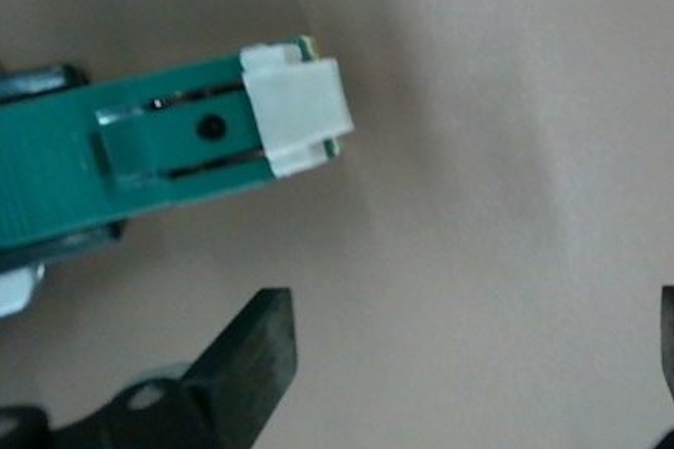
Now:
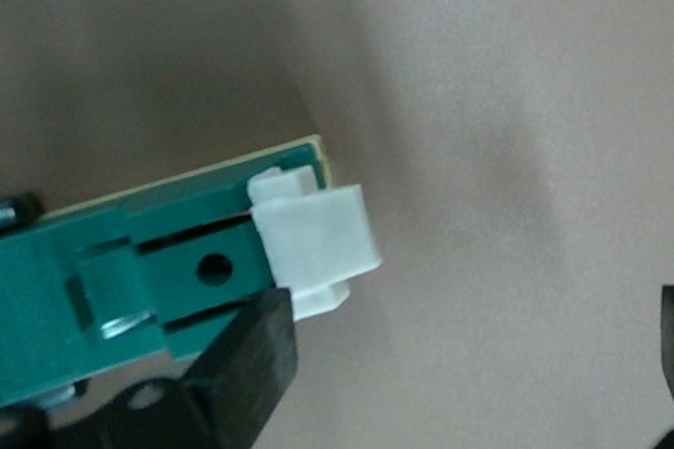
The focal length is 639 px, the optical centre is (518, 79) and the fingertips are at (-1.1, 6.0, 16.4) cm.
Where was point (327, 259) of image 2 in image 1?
[306, 120]
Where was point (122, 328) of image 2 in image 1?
[134, 179]
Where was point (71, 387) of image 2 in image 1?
[91, 228]
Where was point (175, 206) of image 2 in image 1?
[181, 74]
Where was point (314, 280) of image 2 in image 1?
[293, 139]
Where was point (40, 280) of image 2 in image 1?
[69, 134]
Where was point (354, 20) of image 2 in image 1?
out of view
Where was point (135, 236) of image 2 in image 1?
[147, 99]
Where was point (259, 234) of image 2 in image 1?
[249, 98]
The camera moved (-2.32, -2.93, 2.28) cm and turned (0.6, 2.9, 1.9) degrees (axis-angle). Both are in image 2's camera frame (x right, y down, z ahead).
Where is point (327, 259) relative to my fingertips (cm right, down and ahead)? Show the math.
Same point in image 1: (306, 120)
Lens distortion: small
With the camera's turn undone = (306, 120) rotated by (-0.6, -2.9, -1.9) degrees = (271, 135)
Shift in y = 135 - 259 = -124 px
Pixels from centre = 135 - 79 = 56 px
Depth = (focal length * move down - pixels from centre * move ahead) / shift = (639 * (-2.93) - 56 * 2.28) / (-124) = (-1872.27 - 127.68) / (-124) = -1999.95 / (-124) = 16.1 cm
Right of the camera = (x - centre x) * depth / focal length = (327 - 518) * 16.1 / 639 = -4.8 cm
Down from the camera = (y - centre y) * depth / focal length = (259 - 79) * 16.1 / 639 = 4.5 cm
From the fingertips = (right, down, depth) - fingertips = (-4.8, 4.5, 16.1) - (-1.1, 6.0, 16.4) = (-3.7, -1.5, -0.3) cm
Would the fingertips close on that exact spot? maybe
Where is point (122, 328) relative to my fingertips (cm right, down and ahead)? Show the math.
Same point in image 1: (134, 179)
Lens distortion: small
With the camera's turn undone = (134, 179) rotated by (-0.6, -2.9, -1.9) degrees = (92, 203)
Shift in y = 203 - 328 = -125 px
Pixels from centre = 203 - 79 = 124 px
Depth = (focal length * move down - pixels from centre * move ahead) / shift = (639 * (-2.93) - 124 * 2.28) / (-125) = (-1872.27 - 282.72) / (-125) = -2154.99 / (-125) = 17.2 cm
Right of the camera ~ -10.8 cm
Down from the camera ~ 6.8 cm
From the fingertips = (right, down, depth) - fingertips = (-10.8, 6.8, 17.2) - (-1.1, 6.0, 16.4) = (-9.7, 0.8, 0.8) cm
Would the fingertips close on that exact spot? no
